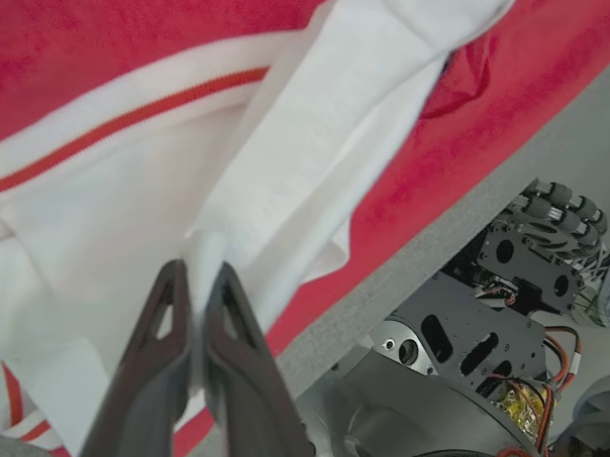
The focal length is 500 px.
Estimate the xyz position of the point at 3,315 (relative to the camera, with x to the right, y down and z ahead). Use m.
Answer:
(-0.081, 0.024, 0.119)

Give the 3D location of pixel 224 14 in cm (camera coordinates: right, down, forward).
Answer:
(-2.5, -6.7, 15.4)

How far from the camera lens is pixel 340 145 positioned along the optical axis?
12.5cm

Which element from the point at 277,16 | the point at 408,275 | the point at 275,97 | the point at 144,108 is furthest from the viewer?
the point at 408,275

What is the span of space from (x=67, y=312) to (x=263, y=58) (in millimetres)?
100

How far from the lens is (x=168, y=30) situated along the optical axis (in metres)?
0.14

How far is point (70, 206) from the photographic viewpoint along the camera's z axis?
130 mm

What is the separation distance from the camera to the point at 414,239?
0.785 ft

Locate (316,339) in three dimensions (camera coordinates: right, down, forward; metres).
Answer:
(0.005, 0.048, 0.217)

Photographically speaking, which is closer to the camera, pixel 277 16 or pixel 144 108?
pixel 144 108

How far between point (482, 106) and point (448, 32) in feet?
0.34

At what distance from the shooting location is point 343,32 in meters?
0.12

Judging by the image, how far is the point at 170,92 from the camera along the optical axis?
0.472 ft

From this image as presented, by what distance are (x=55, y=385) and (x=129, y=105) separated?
8.5 cm

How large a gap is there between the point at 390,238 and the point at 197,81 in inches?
4.09

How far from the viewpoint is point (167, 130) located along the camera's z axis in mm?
144

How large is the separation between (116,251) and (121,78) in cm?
5.1

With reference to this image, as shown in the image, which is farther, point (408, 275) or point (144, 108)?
point (408, 275)

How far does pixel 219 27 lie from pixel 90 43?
4.1cm

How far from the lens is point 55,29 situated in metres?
0.12

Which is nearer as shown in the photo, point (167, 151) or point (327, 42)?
point (327, 42)

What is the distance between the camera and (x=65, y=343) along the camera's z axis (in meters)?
0.13

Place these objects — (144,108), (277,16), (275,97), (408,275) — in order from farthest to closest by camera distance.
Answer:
(408,275), (277,16), (144,108), (275,97)
